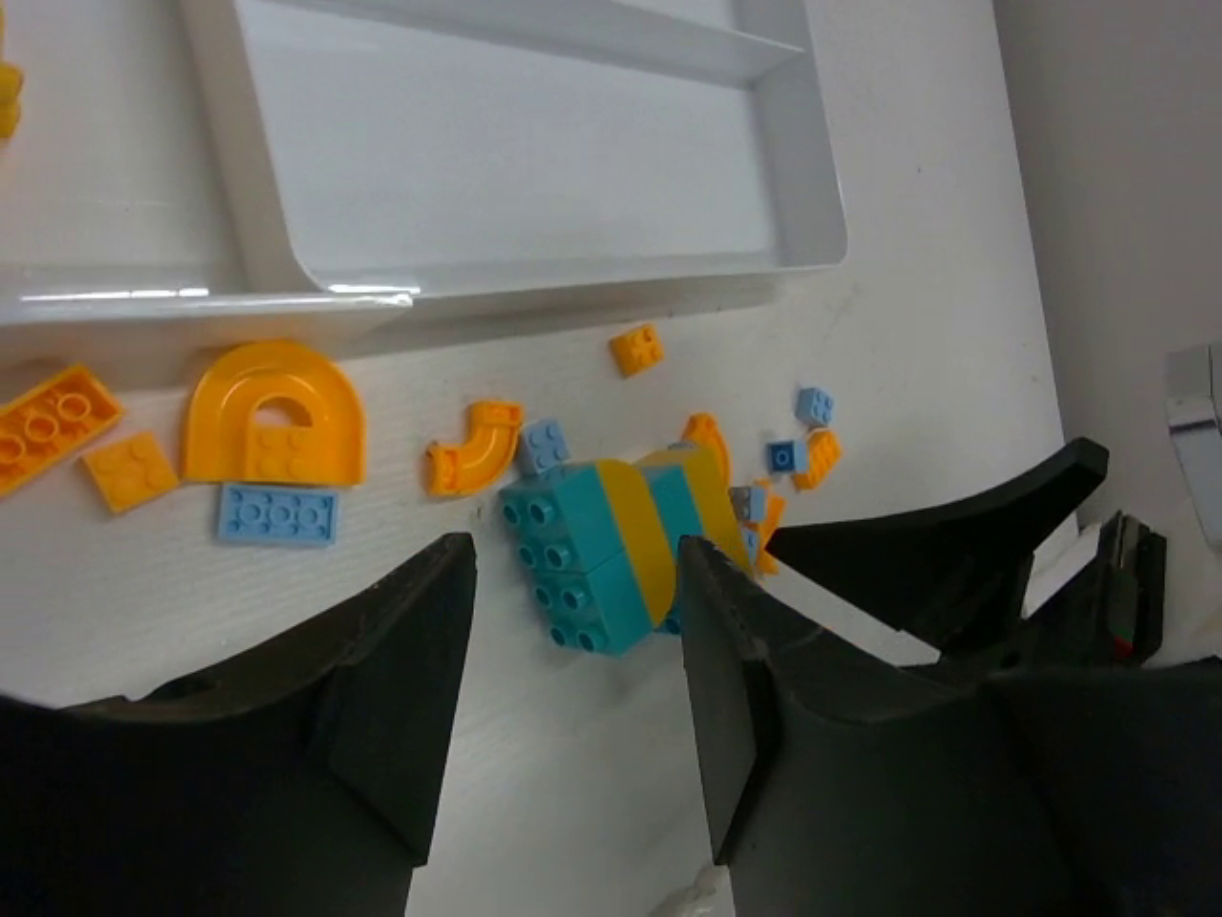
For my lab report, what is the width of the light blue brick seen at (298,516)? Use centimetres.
Looks like 1.6 centimetres.

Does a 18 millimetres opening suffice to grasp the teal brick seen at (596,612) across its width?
no

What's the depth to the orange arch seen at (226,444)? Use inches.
Somewhere near 7.9 inches.

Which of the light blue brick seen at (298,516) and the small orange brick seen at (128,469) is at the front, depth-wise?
The small orange brick sits closer.

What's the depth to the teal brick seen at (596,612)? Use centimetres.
Somewhere near 25.0 centimetres.

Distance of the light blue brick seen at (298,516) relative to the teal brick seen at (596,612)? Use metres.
Roughly 0.098 metres in a straight line.

